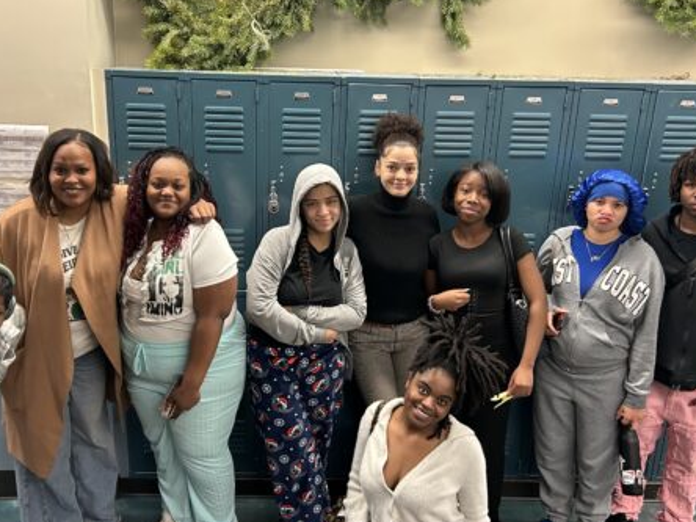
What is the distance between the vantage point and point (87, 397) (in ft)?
6.83

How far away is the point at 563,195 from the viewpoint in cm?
258

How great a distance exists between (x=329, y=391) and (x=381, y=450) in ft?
1.32

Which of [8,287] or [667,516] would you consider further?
[667,516]

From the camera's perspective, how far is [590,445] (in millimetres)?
2413

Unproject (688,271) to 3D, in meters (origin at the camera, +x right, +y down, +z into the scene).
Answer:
(1.27, 0.04, 2.29)

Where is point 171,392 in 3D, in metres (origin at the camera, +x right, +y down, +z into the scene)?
(-0.64, 0.48, 2.10)

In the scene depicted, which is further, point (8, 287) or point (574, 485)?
point (574, 485)

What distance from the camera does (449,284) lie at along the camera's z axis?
2.25m

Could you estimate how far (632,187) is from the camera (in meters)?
2.22

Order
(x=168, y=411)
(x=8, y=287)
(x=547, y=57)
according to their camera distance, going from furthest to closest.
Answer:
1. (x=547, y=57)
2. (x=168, y=411)
3. (x=8, y=287)

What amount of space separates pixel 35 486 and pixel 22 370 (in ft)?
1.68

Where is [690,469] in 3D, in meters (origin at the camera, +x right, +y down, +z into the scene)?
(1.39, 0.85, 2.49)

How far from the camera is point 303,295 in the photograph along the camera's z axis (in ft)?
6.97

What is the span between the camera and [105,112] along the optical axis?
236 cm

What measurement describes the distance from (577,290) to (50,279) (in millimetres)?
1900

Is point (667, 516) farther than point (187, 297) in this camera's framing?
Yes

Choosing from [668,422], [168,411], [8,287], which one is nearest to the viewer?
[8,287]

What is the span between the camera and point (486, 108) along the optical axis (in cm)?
246

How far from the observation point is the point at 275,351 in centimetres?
215

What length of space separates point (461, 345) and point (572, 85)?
1.30m

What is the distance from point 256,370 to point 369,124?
3.56 feet

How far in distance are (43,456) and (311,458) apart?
96 cm
